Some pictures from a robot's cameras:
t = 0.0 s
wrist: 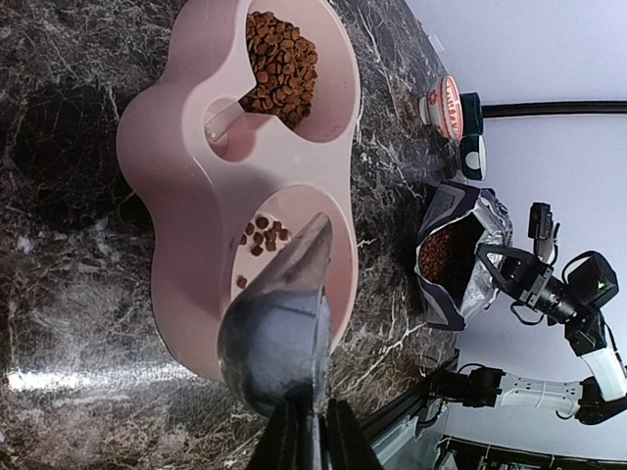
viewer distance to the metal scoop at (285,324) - 0.082 meters
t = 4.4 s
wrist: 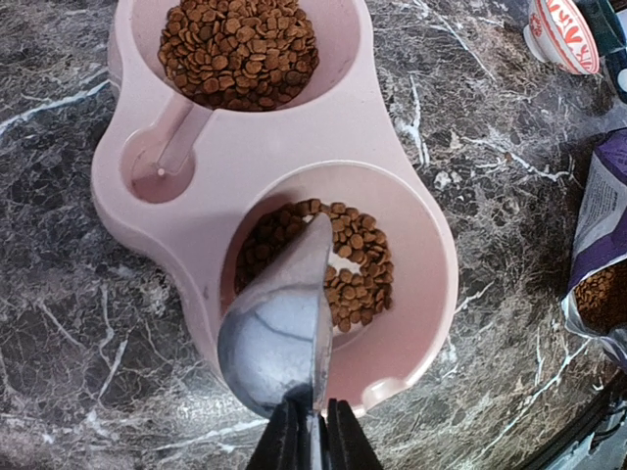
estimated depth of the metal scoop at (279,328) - 0.094 meters
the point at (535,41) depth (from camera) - 0.265 meters
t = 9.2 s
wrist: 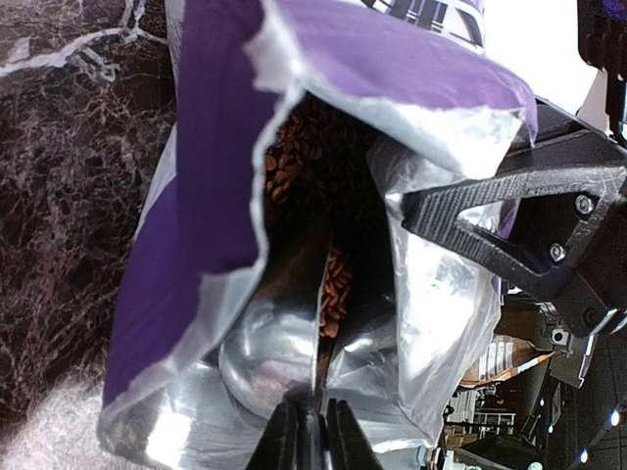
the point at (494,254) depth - 0.100 meters
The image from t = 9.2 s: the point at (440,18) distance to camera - 0.080 meters
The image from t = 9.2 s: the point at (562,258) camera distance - 0.096 meters
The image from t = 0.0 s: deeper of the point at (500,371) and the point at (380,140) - The point at (500,371)
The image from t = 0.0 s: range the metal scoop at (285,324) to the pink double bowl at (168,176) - 0.108 meters
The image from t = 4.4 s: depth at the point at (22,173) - 0.149 meters
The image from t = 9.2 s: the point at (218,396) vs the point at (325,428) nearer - The point at (325,428)
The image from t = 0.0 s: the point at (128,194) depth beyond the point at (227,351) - 0.083 meters
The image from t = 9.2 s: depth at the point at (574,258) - 0.096 meters
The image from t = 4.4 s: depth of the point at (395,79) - 0.223 meters
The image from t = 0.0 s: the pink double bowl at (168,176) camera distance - 0.154 meters
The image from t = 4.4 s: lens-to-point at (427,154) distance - 0.230 meters
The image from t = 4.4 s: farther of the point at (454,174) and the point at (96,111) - The point at (454,174)
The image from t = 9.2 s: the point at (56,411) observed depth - 0.090 meters
